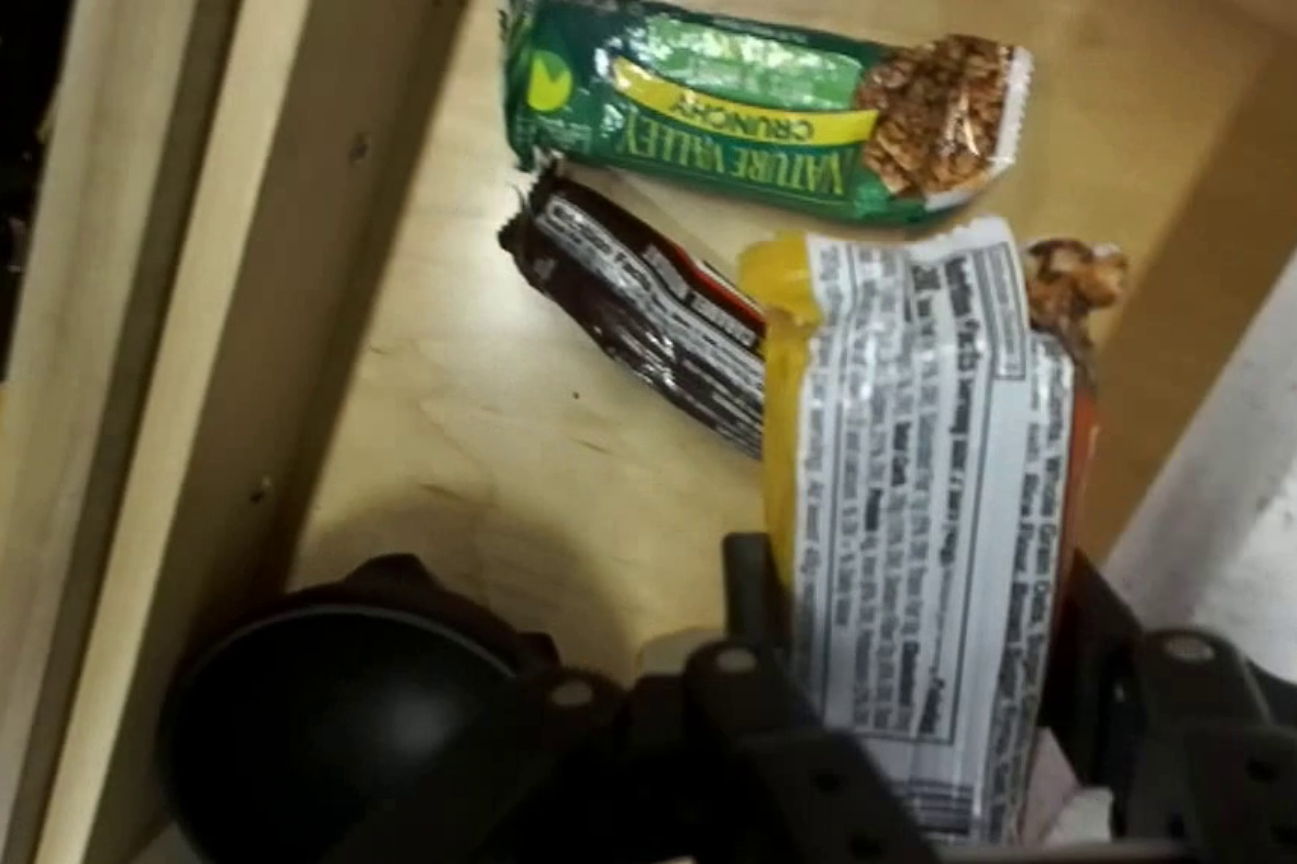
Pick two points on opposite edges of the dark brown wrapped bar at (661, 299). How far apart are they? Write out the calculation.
Physical size ≈ 3.5 cm
Opposite edges: (616, 360), (693, 257)
Size in pixels = √((693 - 616)² + (360 - 257)²) = 129 px
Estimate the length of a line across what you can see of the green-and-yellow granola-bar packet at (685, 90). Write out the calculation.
Physical size ≈ 13.4 cm
Opposite edges: (504, 55), (1016, 155)
Size in pixels = √((1016 - 504)² + (155 - 55)²) = 522 px
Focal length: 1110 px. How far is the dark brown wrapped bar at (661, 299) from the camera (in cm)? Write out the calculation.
Distance from the camera = focal length · physical size / size in pixels = 1110 · 3.5 / 129 = 30.1 cm
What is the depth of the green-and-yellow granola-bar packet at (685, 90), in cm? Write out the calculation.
Distance from the camera = focal length · physical size / size in pixels = 1110 · 13.4 / 522 = 28.5 cm
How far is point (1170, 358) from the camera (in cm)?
32.0
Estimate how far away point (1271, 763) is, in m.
0.096
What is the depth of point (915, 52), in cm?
28.0
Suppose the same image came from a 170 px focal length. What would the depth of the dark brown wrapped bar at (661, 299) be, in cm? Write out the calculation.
Distance from the camera = focal length · physical size / size in pixels = 170 · 3.5 / 129 = 4.6 cm
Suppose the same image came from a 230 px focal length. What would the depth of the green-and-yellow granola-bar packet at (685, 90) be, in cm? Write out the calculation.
Distance from the camera = focal length · physical size / size in pixels = 230 · 13.4 / 522 = 5.9 cm
